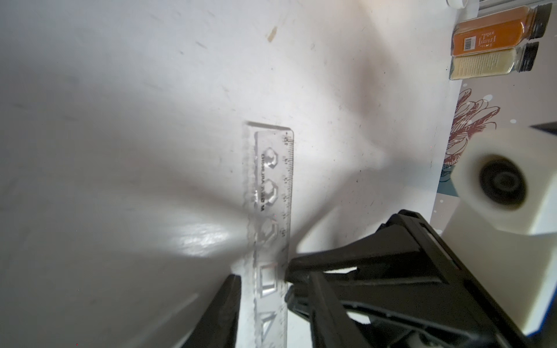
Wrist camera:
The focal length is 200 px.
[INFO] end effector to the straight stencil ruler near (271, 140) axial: 3.0 centimetres
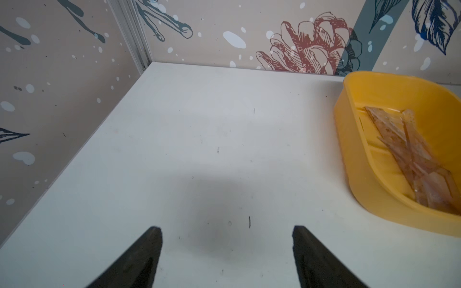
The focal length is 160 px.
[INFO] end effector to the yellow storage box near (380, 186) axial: 7.7 centimetres
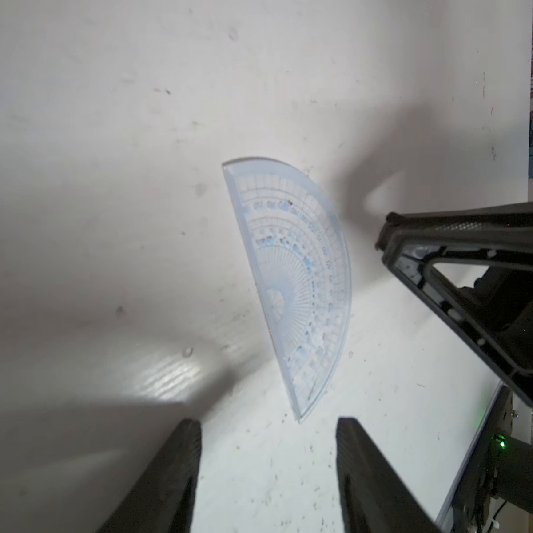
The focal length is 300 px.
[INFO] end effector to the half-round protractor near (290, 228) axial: 5.3 centimetres
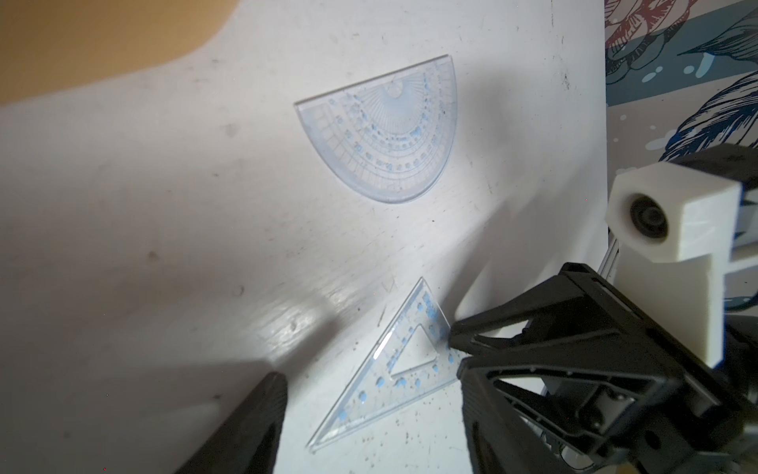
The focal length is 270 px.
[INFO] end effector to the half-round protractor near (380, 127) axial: 6.8 centimetres
